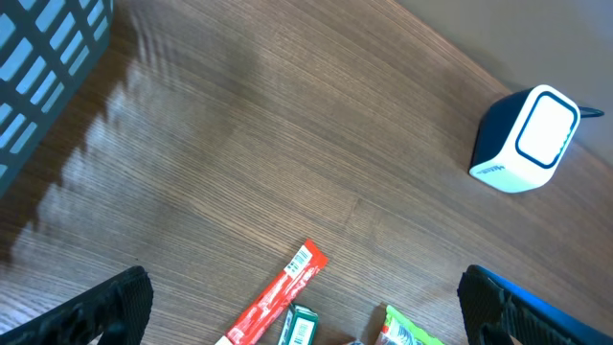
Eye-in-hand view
Which horizontal and vertical shift centers the end effector on the grey basket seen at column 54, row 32? (in centimeters) Round it. Leave out the unit. Positive means right and down.
(-16, -7)
Estimate the distance from the fingertips to the red stick packet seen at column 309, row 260. (in centimeters) Round it. Leave out the unit.
24
Along the line the hand is pointing, how far ahead of the fingertips does the grey basket lie? (in centimeters) Round it. Leave out the unit.
15
